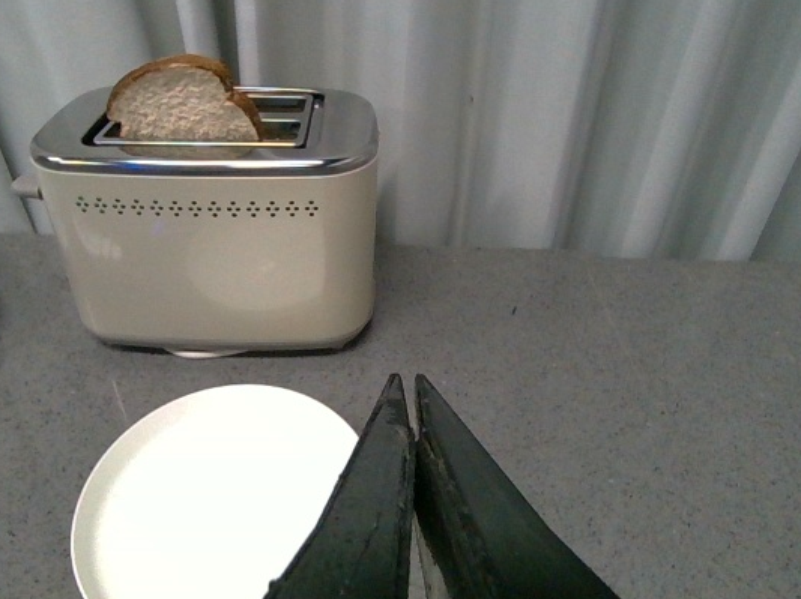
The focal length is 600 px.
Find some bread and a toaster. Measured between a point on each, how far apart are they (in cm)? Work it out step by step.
Bread: at (176, 98), depth ~ 41.0 cm
Toaster: at (206, 248), depth ~ 43.8 cm
Difference across the image ~ 10.4 cm
Depth difference = 43.8 - 41.0 = 2.8 cm
Total distance = sqrt(difference across the image**2 + depth difference**2) = sqrt(10.4**2 + 2.8**2) = 10.8 cm
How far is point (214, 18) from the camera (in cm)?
56.5
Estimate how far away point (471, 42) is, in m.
0.576
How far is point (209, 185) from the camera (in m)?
0.408
